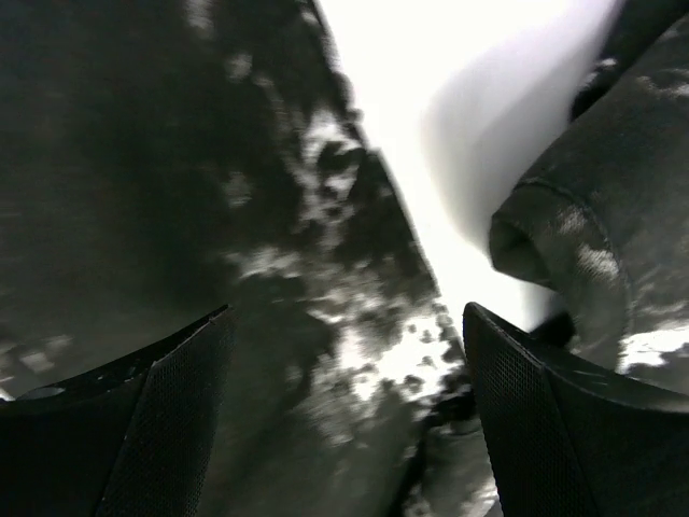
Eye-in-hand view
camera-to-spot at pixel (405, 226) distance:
7 inches
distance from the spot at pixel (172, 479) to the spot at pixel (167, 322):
3 inches
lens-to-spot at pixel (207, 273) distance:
6 inches
